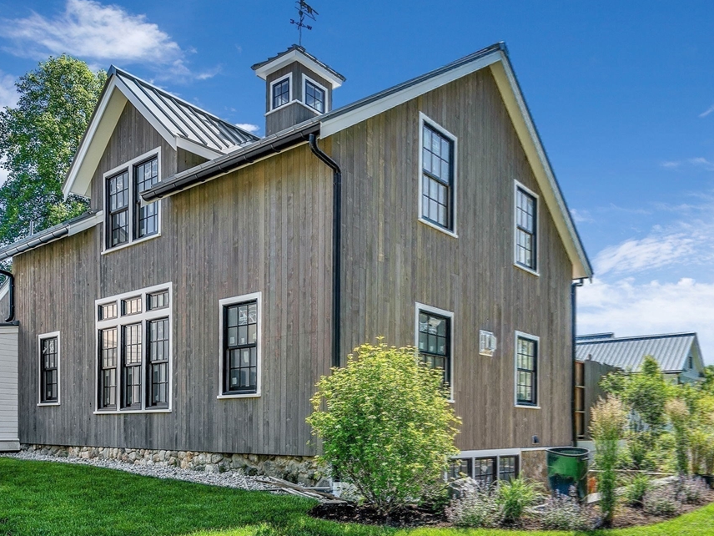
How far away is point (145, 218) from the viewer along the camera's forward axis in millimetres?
13070

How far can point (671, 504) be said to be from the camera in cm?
923

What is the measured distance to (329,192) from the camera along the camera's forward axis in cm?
972

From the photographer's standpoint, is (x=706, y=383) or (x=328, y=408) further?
(x=706, y=383)

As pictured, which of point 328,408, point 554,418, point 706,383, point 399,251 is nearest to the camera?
point 328,408

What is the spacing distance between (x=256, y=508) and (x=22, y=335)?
9916 mm

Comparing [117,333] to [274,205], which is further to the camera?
[117,333]

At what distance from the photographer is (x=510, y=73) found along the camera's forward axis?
14047 mm

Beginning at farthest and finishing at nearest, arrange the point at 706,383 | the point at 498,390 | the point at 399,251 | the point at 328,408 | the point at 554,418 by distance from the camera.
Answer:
the point at 706,383 → the point at 554,418 → the point at 498,390 → the point at 399,251 → the point at 328,408

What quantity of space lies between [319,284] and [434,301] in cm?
252

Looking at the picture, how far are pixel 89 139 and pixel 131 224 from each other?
2258mm

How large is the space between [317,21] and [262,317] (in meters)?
6.75

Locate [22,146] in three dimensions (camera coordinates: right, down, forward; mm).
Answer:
(-13085, -4744, 27549)

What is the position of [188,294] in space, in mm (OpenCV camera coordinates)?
(-2794, 436, 11719)

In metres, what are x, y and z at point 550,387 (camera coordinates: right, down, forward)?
(4.23, 2.62, 15.40)

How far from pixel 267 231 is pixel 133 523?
14.7ft

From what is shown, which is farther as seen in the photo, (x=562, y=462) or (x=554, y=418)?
(x=554, y=418)

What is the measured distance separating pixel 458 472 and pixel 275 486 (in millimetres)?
2950

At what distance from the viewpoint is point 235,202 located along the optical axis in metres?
11.1

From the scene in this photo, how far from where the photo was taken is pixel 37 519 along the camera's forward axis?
7.74 m

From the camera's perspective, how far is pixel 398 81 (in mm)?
11055

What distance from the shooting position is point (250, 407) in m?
10.4

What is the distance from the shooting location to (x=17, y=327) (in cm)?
1588
